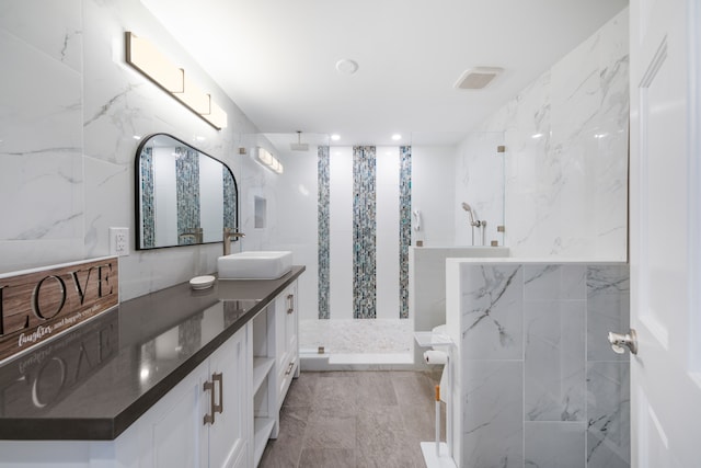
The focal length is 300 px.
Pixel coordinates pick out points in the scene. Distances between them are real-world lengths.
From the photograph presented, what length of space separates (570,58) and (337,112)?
1.67 metres

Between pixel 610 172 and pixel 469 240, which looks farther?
pixel 469 240

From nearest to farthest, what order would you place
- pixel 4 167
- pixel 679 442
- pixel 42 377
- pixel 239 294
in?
pixel 679 442 < pixel 42 377 < pixel 4 167 < pixel 239 294

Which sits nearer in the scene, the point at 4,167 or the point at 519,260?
the point at 4,167

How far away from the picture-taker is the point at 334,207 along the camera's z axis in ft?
9.68

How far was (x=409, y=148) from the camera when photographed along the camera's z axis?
3084 mm

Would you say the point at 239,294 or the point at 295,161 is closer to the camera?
the point at 239,294

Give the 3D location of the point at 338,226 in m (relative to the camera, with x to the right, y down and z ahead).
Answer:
(-0.12, -0.08, 3.01)

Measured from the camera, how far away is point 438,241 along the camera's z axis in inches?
108

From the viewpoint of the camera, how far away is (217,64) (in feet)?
6.32

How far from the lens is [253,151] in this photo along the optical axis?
2.83 metres

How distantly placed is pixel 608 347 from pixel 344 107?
235 centimetres

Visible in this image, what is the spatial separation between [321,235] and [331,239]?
0.12 meters

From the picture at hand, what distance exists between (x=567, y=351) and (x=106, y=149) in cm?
225

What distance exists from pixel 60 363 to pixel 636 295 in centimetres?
138

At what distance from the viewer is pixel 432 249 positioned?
8.60 ft

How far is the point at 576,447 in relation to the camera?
145 centimetres

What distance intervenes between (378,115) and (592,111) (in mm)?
1560

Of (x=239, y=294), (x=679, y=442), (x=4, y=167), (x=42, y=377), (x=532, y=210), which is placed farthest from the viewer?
(x=532, y=210)

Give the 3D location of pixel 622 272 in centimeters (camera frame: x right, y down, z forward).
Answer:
(130, 18, 143)

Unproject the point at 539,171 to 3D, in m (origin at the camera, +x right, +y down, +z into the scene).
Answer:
(1.36, -0.45, 2.17)

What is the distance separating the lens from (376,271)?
3.29 metres

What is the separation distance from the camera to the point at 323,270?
298 centimetres
